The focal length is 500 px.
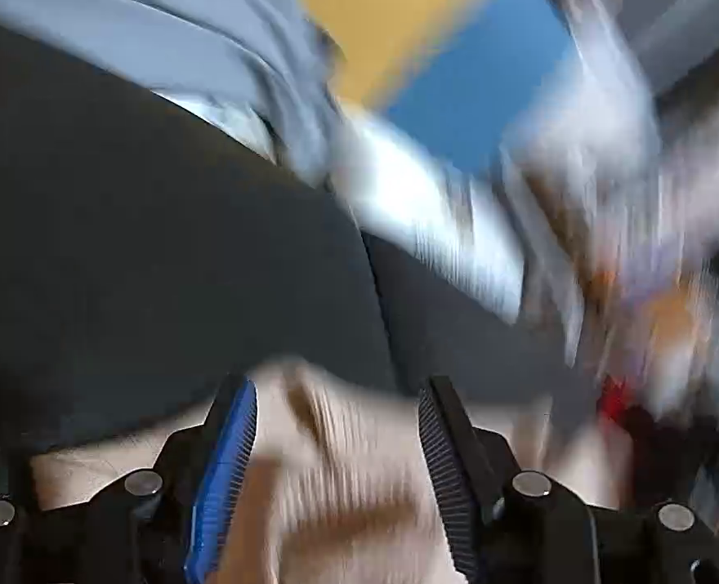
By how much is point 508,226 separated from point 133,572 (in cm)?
120.9

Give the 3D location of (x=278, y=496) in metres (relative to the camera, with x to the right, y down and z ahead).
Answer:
(-0.040, 0.104, 0.238)

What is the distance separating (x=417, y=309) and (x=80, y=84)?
1.218ft

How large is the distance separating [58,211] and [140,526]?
239 mm

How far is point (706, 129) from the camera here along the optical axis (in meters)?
1.503

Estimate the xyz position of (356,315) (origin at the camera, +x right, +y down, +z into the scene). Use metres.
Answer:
(-0.002, 0.020, 0.418)

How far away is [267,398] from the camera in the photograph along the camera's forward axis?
274mm

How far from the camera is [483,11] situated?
90.8cm

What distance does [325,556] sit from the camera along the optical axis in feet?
0.787

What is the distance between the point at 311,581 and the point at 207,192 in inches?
10.80

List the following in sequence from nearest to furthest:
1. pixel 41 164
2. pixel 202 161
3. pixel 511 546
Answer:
1. pixel 511 546
2. pixel 41 164
3. pixel 202 161

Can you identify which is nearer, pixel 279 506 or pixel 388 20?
pixel 279 506

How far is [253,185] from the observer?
40.9cm

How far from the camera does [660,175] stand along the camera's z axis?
161.4 cm

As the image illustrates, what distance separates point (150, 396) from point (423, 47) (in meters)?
0.904

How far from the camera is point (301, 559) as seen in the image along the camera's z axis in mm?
230

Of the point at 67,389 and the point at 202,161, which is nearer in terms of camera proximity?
the point at 67,389

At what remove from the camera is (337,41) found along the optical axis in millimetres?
859

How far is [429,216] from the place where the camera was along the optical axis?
2.901 ft

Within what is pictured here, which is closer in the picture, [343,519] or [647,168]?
[343,519]

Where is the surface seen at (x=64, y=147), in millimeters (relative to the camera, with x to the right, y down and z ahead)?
(-189, -90, 272)

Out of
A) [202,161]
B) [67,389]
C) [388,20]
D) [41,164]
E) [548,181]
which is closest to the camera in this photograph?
[67,389]

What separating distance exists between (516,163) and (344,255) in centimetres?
131.1
